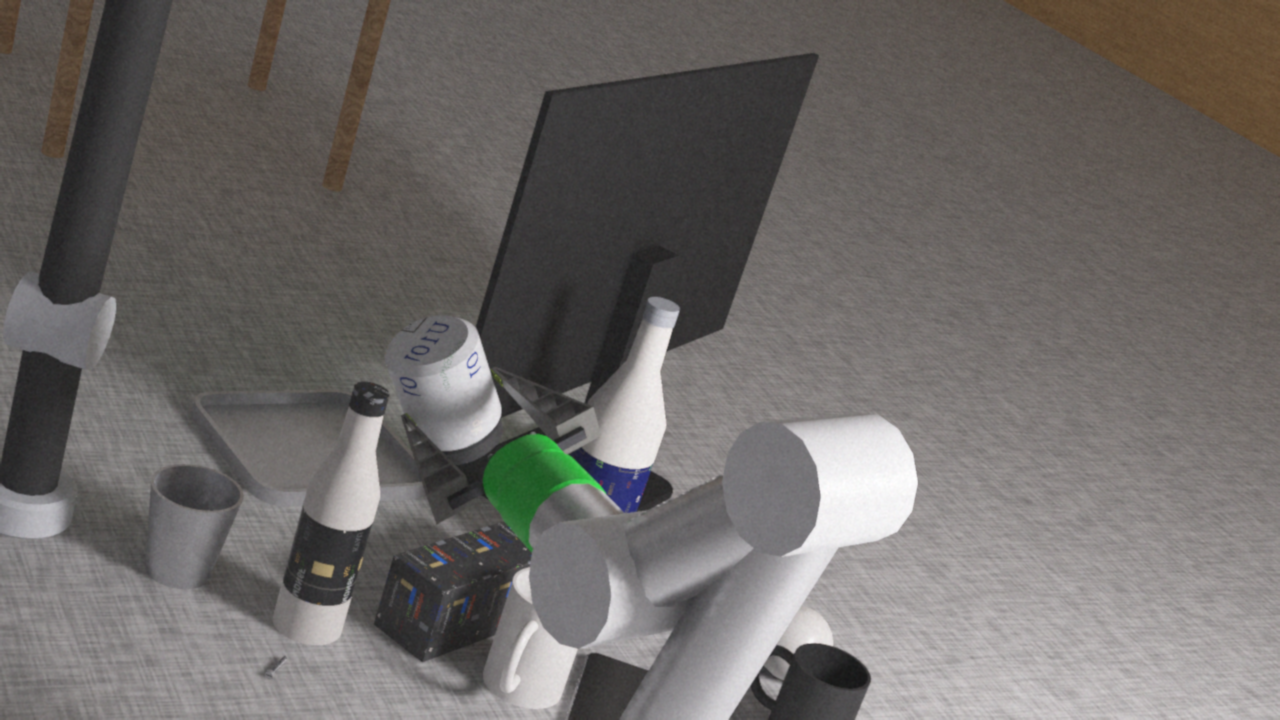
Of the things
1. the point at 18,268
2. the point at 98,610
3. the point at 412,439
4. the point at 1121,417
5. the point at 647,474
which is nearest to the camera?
the point at 412,439

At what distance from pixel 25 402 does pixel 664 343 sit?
557 millimetres

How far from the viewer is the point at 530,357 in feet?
5.90

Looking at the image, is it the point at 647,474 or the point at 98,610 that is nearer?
the point at 98,610

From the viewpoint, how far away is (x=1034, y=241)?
345.7cm

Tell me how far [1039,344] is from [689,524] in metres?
1.84

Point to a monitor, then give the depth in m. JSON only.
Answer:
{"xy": [633, 221], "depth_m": 1.857}

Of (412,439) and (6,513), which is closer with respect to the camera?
(412,439)

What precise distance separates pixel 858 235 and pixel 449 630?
65.64 inches

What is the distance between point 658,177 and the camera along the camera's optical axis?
1.86 m

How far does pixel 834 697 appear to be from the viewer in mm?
1632

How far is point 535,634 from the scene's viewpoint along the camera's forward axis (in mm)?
1590

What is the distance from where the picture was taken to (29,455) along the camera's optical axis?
1601mm

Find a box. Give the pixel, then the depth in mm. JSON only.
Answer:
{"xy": [450, 590], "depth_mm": 1610}

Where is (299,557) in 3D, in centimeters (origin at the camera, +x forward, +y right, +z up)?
(158.1, -28.4, -16.5)

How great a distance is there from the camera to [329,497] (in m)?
1.55

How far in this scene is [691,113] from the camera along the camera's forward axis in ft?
6.10

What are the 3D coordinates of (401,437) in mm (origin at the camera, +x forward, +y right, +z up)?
(2000, -252, -82)

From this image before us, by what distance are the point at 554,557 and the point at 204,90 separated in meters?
1.78
